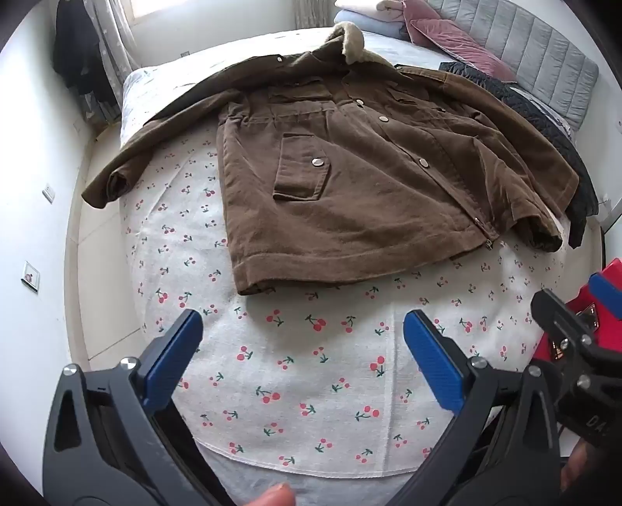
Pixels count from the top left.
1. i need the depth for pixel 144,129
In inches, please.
13.8 in
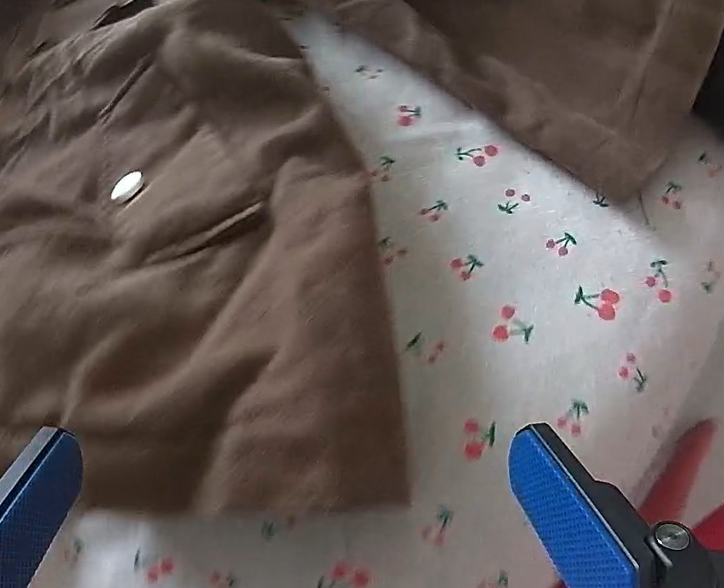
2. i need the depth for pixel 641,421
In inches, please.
6.6 in
